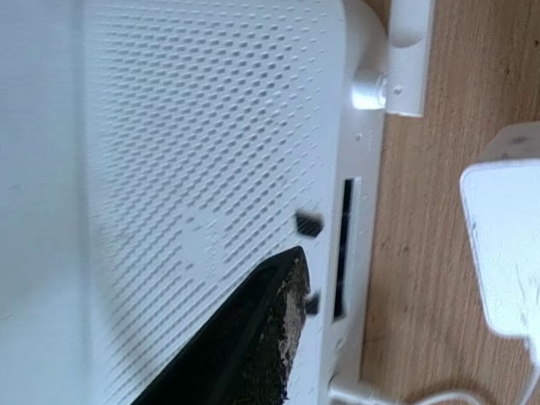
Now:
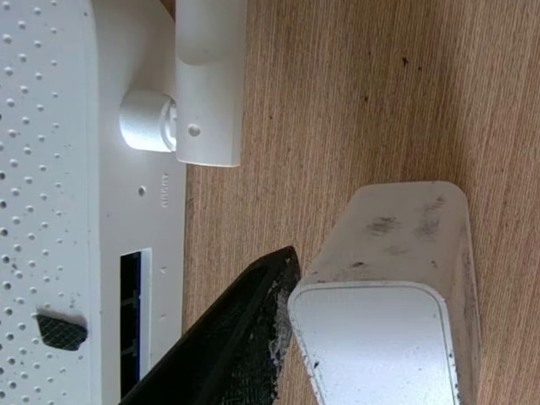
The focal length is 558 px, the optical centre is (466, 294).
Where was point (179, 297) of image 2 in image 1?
[371, 220]
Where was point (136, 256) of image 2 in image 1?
[351, 182]
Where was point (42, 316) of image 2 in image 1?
[297, 215]
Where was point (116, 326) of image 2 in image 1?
[338, 229]
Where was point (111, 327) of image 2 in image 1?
[335, 228]
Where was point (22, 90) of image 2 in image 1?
[302, 69]
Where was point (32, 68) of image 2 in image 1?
[309, 56]
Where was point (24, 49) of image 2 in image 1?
[305, 44]
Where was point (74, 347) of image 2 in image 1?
[314, 236]
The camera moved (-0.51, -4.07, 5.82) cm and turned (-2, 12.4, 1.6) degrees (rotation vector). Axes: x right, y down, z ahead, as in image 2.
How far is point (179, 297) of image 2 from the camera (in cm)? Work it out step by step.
In image 1: (371, 220)
Lens distortion: small
Without the rotation = (371, 220) rotated by (2, -12.4, -1.6) degrees = (236, 199)
Shift in y = 199 − 297 = -98 px
Pixels from centre = 199 − 294 = -95 px
Depth = (focal length × move down − pixels from centre × move ahead) / shift = (558 × (-4.07) − (-95) × 5.82) / (-98) = (-2271.06 − (-552.9)) / (-98) = -1718.16 / (-98) = 17.5 cm
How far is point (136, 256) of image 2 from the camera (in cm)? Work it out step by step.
In image 1: (351, 182)
Lens distortion: small
Without the rotation = (351, 182) rotated by (2, -12.4, -1.6) degrees = (212, 158)
Shift in y = 158 − 256 = -98 px
Pixels from centre = 158 − 294 = -136 px
Depth = (focal length × move down − pixels from centre × move ahead) / shift = (558 × (-4.07) − (-136) × 5.82) / (-98) = (-2271.06 − (-791.52)) / (-98) = -1479.54 / (-98) = 15.1 cm
